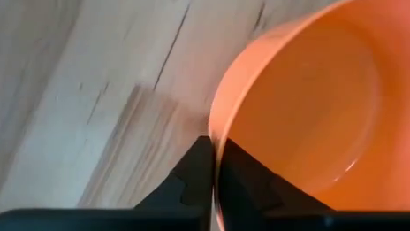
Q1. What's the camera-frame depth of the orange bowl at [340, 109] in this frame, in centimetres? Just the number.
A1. 14.6

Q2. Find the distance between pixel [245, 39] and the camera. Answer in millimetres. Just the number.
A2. 136

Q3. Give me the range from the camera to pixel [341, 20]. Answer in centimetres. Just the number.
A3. 12.3

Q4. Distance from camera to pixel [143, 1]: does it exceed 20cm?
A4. Nope

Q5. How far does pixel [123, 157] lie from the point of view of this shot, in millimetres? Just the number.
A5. 142

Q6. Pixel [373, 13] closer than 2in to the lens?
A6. Nope

